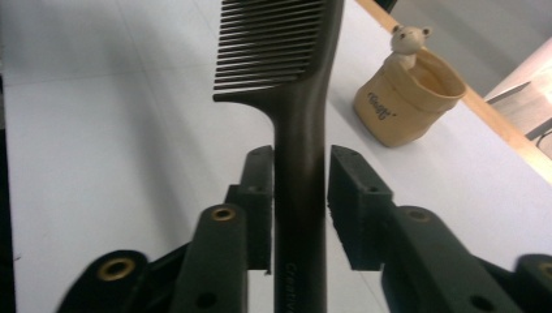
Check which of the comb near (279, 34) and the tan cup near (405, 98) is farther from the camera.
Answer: the tan cup
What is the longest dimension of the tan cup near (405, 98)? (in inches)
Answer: 3.9 inches
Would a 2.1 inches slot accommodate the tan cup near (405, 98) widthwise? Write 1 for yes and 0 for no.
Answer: 0
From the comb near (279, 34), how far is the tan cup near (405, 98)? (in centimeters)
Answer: 20.6 centimeters
